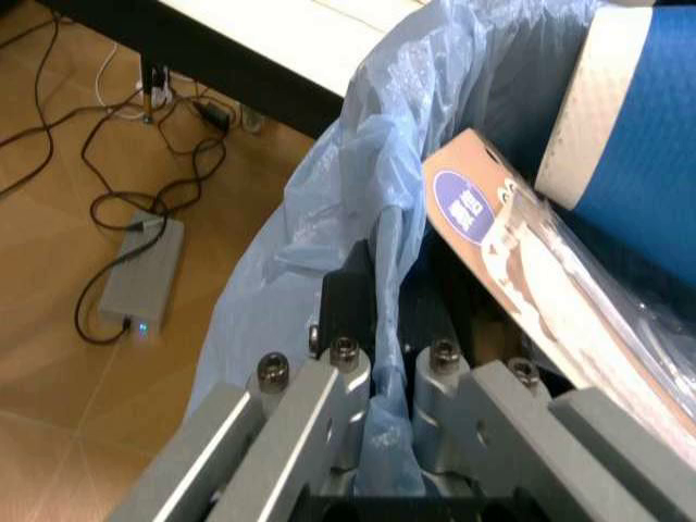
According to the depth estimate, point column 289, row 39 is 9.2 inches from the camera.
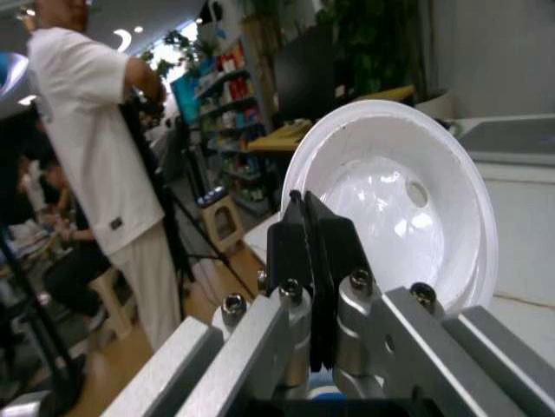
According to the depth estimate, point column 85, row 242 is 86.8 inches from the camera.
